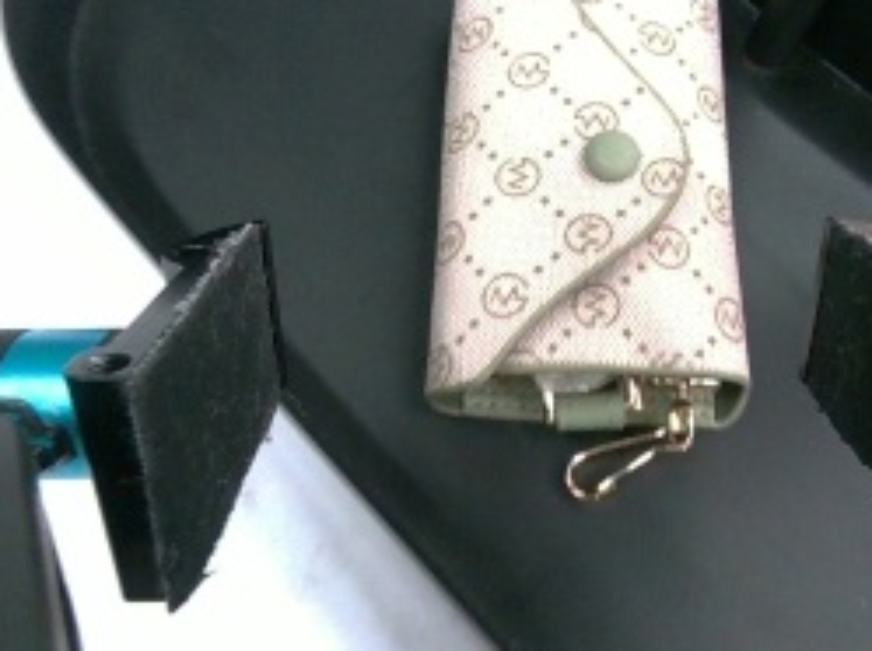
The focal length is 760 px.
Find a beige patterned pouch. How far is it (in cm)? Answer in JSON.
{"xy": [590, 327], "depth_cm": 13.6}
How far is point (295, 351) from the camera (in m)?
0.16
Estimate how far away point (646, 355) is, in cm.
13.5
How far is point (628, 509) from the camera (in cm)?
15.0
